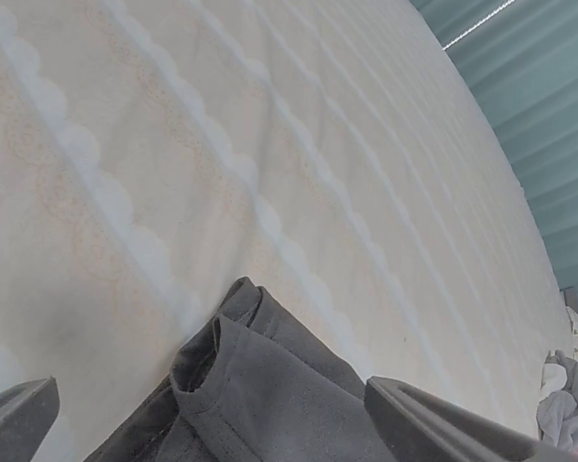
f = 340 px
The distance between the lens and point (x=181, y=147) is 6.6 inches.
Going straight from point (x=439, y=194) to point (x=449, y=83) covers 23.1 inches.
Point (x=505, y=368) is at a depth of 16.8 inches.
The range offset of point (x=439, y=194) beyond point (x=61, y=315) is 12.4 inches.
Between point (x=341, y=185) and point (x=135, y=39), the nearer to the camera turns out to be point (x=135, y=39).
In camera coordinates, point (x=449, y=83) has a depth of 32.7 inches.
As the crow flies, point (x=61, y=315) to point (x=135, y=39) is 6.4 inches.
